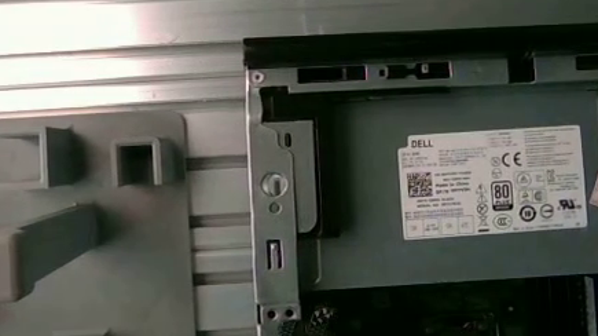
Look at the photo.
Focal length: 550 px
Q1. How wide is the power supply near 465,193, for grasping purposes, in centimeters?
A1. 7.7 cm

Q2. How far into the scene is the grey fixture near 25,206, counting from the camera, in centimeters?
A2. 37.0 cm

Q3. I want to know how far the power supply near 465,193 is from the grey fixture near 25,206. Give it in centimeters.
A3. 28.9 cm

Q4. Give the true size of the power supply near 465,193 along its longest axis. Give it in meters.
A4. 0.114 m

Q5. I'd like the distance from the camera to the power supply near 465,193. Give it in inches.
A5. 8.8 in

